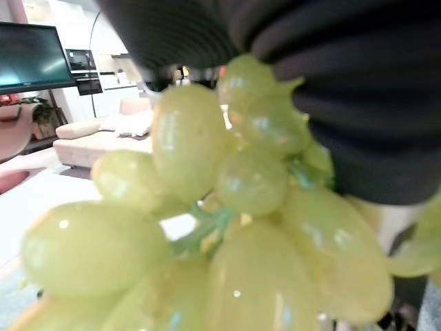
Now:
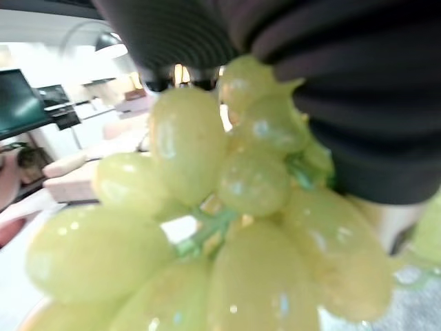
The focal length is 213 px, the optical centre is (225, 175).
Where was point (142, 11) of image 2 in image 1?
on the gripper
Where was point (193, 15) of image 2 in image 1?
on the gripper
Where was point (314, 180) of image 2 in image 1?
moved
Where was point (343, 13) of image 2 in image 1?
on the gripper
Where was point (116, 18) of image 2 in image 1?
on the gripper
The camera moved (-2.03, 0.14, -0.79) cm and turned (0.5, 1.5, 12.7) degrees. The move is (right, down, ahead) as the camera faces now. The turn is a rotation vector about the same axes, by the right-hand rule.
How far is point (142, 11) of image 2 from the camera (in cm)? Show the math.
Match in image 1: it moves with the camera, so can't triangulate
Depth by eye: about 5.0 cm
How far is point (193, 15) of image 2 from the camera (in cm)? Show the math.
Match in image 1: it moves with the camera, so can't triangulate
Depth by eye: about 5.2 cm
